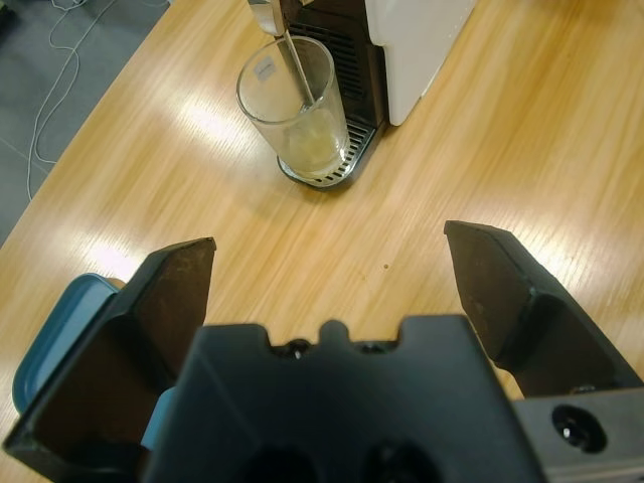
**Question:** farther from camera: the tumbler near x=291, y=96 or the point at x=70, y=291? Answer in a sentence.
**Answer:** Of the tumbler near x=291, y=96 and the point at x=70, y=291, the more remote from the camera is the point at x=70, y=291.

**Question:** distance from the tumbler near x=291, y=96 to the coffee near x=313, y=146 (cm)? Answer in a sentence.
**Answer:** The 3D distance between the tumbler near x=291, y=96 and the coffee near x=313, y=146 comes to 6 centimetres.

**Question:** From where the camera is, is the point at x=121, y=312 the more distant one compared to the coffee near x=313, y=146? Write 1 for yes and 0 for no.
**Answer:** 0

